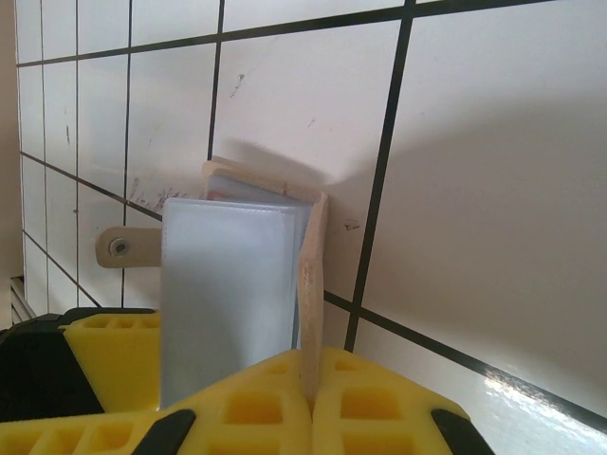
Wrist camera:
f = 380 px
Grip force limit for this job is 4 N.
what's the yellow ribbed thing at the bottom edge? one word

Gripper

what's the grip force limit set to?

4 N

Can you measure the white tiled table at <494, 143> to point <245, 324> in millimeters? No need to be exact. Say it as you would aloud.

Ninety-seven millimetres

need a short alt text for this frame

A yellow gripper reaches an open wallet-like item with clear plastic sleeves on white tiles.

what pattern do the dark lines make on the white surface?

a grid of tile joints

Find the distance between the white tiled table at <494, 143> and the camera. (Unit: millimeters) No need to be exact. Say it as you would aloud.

One hundred one millimetres

